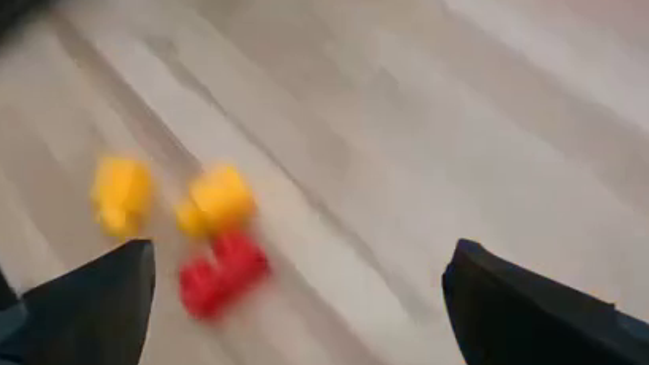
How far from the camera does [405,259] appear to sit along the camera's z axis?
36.2 cm

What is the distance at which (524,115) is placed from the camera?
1.275 ft

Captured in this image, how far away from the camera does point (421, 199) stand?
37.5 centimetres

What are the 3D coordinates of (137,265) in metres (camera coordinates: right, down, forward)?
(-0.033, 0.015, 0.087)

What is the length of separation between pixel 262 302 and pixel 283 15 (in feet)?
0.80

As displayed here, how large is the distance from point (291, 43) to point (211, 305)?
0.22 m

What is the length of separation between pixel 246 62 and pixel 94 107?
14.2 cm

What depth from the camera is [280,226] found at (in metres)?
0.38

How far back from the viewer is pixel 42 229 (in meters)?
0.40

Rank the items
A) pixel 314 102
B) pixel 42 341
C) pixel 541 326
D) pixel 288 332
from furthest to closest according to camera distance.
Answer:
pixel 314 102 > pixel 288 332 > pixel 541 326 > pixel 42 341

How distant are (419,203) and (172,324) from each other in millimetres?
196

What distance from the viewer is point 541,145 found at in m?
0.38

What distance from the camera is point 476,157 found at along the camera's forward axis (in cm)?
38.1

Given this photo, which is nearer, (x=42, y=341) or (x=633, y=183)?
(x=42, y=341)

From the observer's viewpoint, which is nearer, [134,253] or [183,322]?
[134,253]

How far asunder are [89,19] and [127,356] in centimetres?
46.9

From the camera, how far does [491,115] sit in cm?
39.1

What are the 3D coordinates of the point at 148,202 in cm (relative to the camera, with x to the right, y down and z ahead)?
(-14.0, 1.6, 39.5)

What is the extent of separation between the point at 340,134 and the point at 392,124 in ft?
0.13

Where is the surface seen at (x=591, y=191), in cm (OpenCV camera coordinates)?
(17.4, 0.5, 36.6)

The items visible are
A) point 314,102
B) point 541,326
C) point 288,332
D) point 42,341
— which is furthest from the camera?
point 314,102

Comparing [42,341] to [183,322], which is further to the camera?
[183,322]

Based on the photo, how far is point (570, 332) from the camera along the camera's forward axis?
75mm
